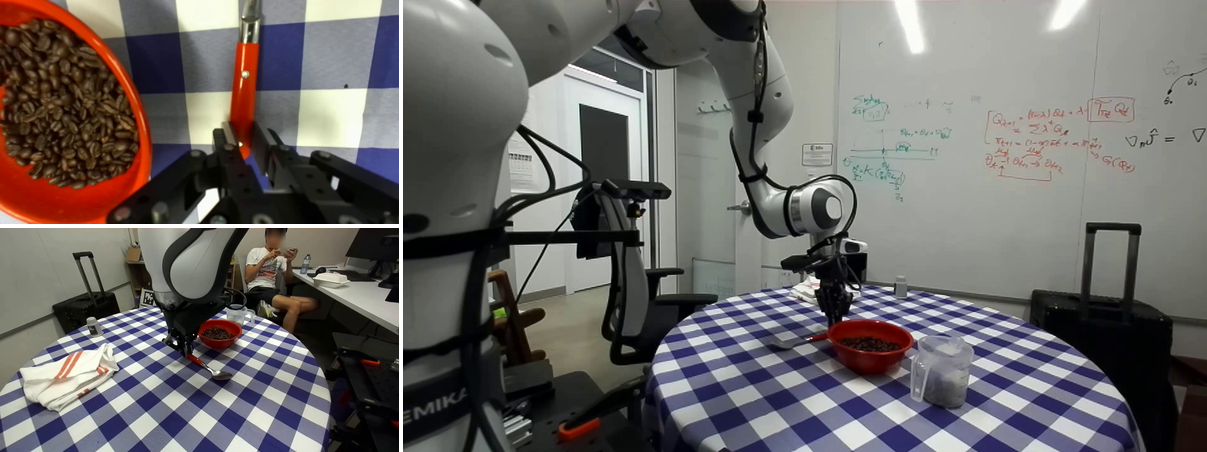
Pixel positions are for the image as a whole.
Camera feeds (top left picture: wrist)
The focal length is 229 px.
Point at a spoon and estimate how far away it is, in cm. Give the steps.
Location: (244, 90)
Opposite edges: (234, 77), (256, 80)
Size in the image = sqrt((256 - 234)^2 + (80 - 77)^2) = 22 px
Physical size: about 1.5 cm
Distance from the camera = focal length * physical size / size in the image = 229 * 1.5 / 22 = 15.6 cm
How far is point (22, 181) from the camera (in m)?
0.20
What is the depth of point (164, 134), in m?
0.19
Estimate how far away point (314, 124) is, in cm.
16.6
